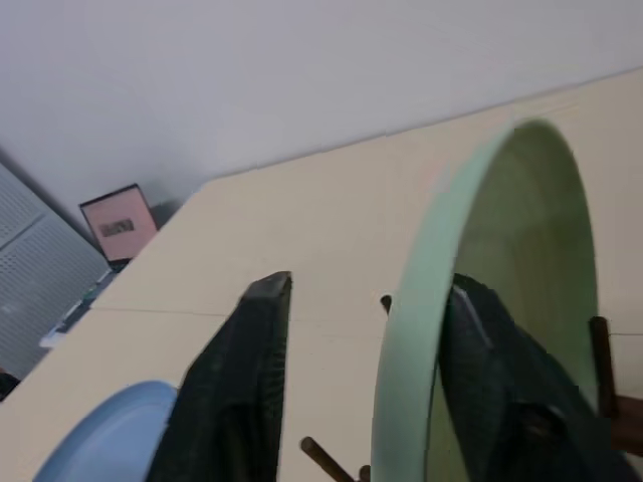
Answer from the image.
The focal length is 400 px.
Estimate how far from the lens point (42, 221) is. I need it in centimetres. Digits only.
112.3

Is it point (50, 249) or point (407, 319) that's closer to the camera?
point (407, 319)

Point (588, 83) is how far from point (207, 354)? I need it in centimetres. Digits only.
56.0

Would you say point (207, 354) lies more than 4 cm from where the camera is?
Yes.

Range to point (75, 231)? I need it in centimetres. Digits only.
120.6

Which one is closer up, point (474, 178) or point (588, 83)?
point (474, 178)

